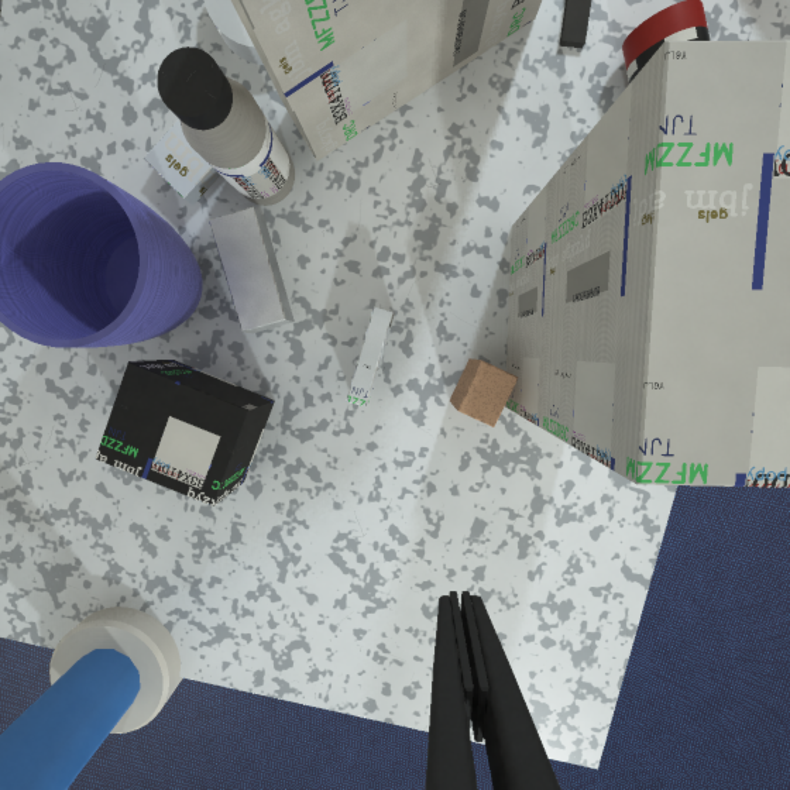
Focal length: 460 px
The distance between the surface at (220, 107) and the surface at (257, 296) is 11.3 cm.
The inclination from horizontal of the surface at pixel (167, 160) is 0 degrees.
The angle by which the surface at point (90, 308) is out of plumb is 12 degrees.
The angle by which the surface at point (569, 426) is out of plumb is 0 degrees.
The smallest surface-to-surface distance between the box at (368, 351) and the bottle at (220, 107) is 10.0 cm.
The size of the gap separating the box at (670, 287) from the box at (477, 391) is 0.4 cm.
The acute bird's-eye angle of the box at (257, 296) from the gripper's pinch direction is 75 degrees.
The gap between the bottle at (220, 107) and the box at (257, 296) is 0.7 cm.
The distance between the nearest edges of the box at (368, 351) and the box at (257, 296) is 5.4 cm.
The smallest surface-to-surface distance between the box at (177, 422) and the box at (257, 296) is 3.9 cm.
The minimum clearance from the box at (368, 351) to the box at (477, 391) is 5.5 cm.
